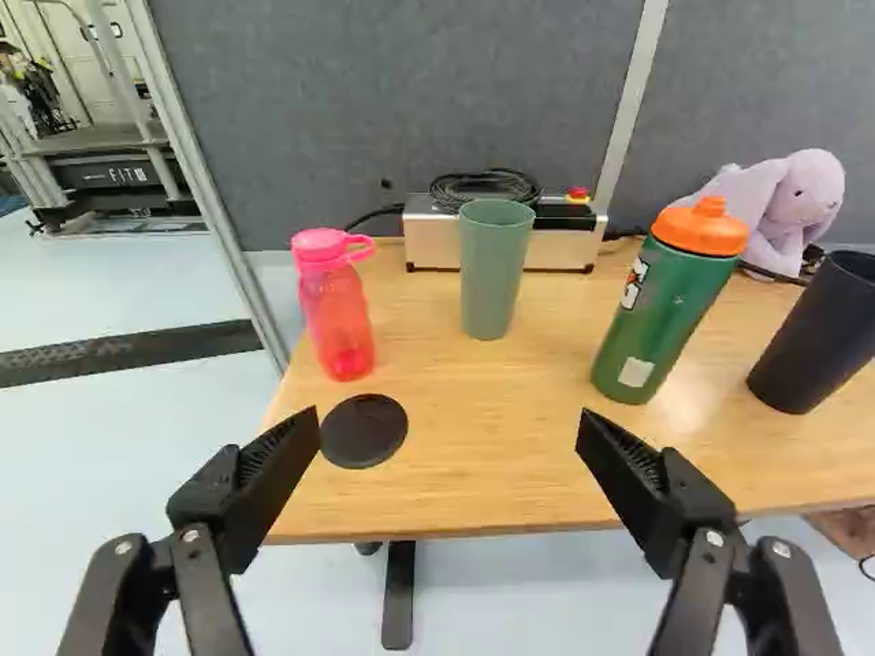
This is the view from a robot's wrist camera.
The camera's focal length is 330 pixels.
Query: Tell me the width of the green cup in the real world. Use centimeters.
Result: 7.1 centimeters
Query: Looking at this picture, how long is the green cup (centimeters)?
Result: 17.7 centimeters
